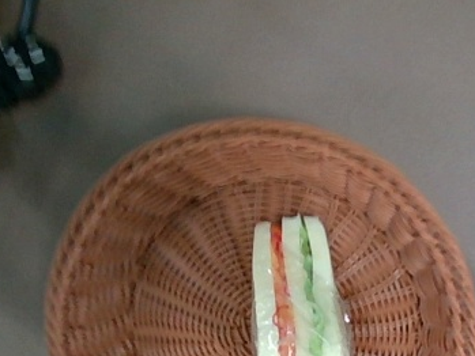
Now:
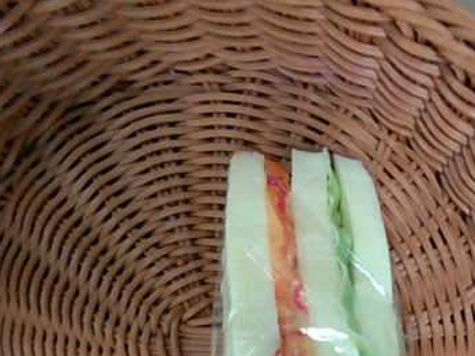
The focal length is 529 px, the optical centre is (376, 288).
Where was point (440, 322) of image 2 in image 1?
[382, 291]
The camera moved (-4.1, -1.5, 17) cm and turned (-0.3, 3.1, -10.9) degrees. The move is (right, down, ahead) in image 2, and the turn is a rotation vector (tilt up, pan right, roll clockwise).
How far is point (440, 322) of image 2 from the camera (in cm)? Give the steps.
Same point in image 1: (382, 291)
Lens distortion: small
With the camera's turn undone = (382, 291) rotated by (0.3, -3.1, 10.9) degrees = (353, 287)
Parallax in x = 353 − 440 = -87 px
Pixels from centre = 353 − 376 = -23 px
Depth = (focal length × move right − pixels from centre × move ahead) / parallax = (529 × (-4.1) − (-23) × 17) / (-87) = (-2168.9 − (-391)) / (-87) = -1777.9 / (-87) = 20.4 cm
